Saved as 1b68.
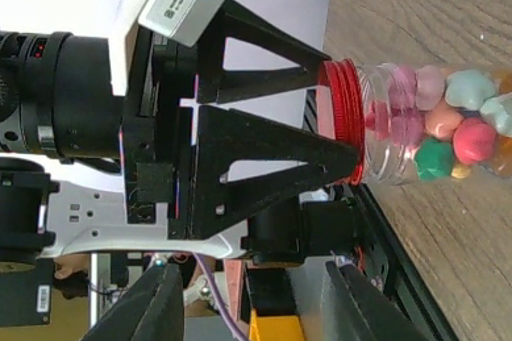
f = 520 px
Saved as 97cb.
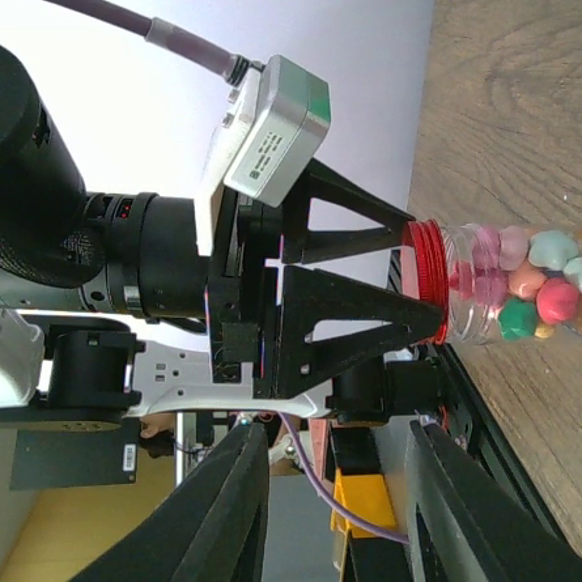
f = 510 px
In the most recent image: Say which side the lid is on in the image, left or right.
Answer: right
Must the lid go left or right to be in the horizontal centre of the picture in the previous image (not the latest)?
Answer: left
